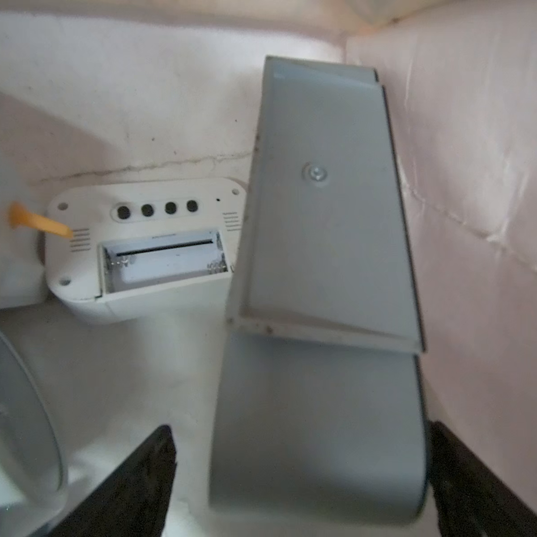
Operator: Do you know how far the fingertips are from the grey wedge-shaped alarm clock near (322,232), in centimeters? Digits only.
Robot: 6.3
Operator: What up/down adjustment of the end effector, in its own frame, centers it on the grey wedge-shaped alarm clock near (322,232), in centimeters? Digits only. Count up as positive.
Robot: 6.2
